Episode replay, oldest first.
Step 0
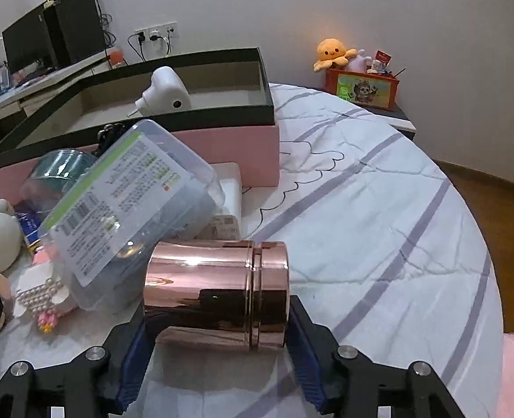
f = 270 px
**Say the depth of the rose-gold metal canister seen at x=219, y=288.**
92 mm

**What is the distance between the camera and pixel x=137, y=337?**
79 mm

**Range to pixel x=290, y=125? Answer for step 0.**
257 mm

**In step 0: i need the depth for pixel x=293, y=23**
1082 mm

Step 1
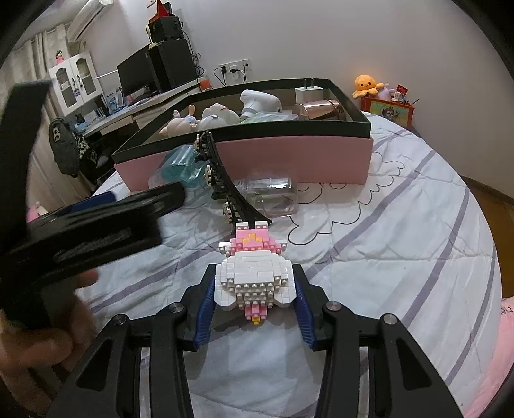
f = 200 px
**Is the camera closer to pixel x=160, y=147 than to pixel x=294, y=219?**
nope

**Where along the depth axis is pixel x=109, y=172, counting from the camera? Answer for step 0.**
116 mm

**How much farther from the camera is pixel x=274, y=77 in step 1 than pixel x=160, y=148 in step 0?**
968 mm

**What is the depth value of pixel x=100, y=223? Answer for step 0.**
109 mm

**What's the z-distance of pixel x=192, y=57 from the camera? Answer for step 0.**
327 mm

